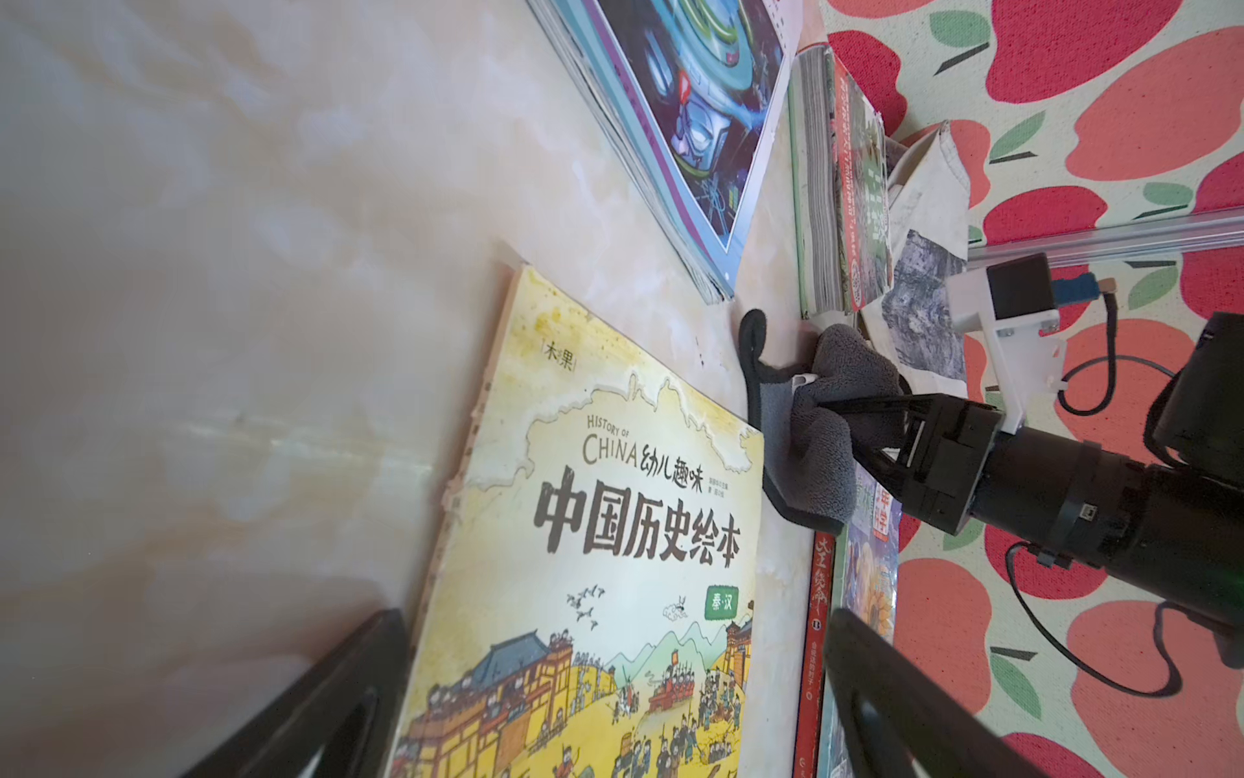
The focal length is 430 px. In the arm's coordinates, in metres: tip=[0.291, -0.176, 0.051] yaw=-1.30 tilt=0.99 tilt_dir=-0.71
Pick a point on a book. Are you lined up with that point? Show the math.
Book: at (580, 668)
Spot straight below the gripper: (508, 582)
Offset right in the image ≈ 0.028 m
Offset up in the image ≈ -0.035 m
Image right, in the arm's axes = (cos(yaw), sin(yaw)) = (cos(-1.30), sin(-1.30)) = (0.267, -0.964)
Image up, in the arm's axes = (-sin(yaw), cos(yaw)) = (0.964, 0.267)
Move = offset right × image right + offset up × image up = 0.028 × (0.267, -0.964) + (-0.035) × (0.964, 0.267) = (-0.026, -0.036) m
New position = tip + move = (0.291, -0.176) + (-0.026, -0.036) = (0.265, -0.212) m
Length of the move = √((-0.026)² + (-0.036)²) = 0.044 m
Lined up (within 0.02 m)? 0.044 ≥ 0.02, so no
